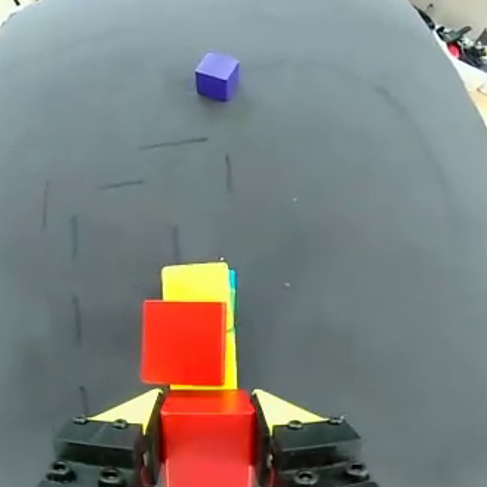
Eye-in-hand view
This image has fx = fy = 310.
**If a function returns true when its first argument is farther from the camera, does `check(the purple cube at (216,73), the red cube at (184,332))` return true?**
yes

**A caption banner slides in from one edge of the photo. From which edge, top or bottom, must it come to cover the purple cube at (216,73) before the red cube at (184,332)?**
top

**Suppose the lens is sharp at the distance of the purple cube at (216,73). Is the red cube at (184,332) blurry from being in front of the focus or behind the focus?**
in front of the focus

